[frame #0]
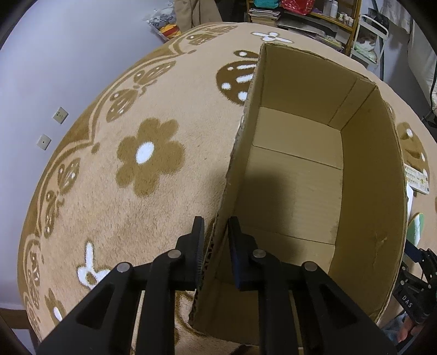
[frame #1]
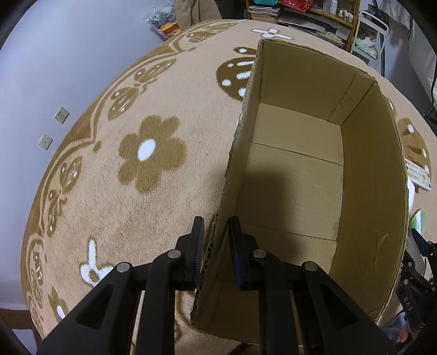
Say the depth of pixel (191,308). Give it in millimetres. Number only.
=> 153
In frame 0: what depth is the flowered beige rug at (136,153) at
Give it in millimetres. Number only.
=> 224
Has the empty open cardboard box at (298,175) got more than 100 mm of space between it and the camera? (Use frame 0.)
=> Yes.
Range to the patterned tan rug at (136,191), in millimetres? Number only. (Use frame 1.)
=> 205
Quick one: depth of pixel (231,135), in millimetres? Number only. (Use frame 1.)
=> 210
